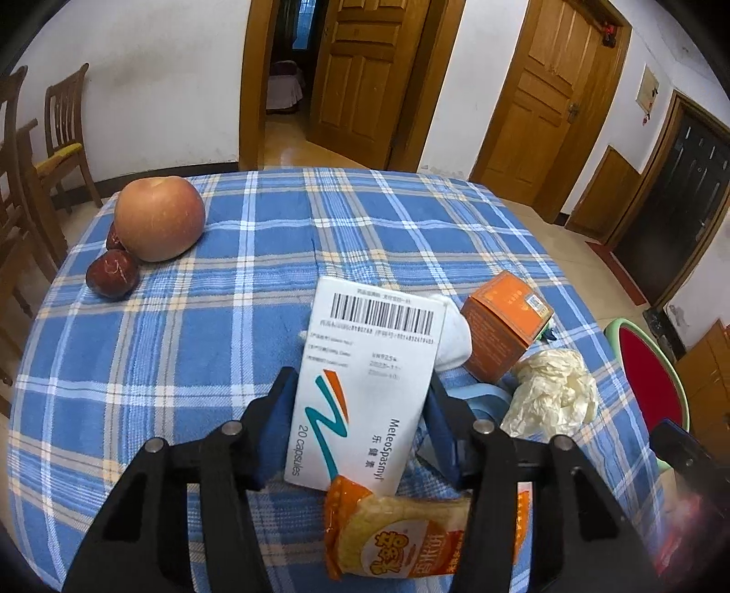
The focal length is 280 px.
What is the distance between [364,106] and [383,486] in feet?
6.326

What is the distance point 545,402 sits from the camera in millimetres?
105

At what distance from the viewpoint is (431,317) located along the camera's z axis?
101 mm

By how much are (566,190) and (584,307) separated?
2137 mm

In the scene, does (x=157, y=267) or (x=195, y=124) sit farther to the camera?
(x=195, y=124)

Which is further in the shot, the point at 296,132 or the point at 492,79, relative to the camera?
the point at 296,132

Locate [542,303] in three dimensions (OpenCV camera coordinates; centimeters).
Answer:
(10.9, 0.1, 14.4)

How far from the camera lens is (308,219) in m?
0.242

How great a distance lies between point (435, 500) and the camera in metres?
0.091

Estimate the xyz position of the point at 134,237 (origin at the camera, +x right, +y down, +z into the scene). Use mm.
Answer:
(-160, -45, 146)

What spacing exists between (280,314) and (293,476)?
0.101 metres

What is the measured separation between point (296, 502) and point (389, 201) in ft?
0.916

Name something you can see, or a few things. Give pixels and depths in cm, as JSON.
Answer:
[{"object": "apple", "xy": [158, 219], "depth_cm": 14.9}, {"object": "blue plaid table", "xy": [219, 347], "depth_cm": 14.8}, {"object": "orange carton", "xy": [507, 324], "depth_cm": 13.0}, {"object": "orange snack wrapper", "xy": [402, 534], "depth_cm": 7.7}, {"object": "white medicine box", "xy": [370, 388], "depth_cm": 9.9}]

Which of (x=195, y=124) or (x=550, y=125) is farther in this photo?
(x=550, y=125)

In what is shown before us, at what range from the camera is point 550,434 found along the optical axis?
97 mm

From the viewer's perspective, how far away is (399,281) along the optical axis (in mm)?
210

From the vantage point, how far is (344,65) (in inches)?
54.25

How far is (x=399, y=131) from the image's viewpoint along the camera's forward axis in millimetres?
1414
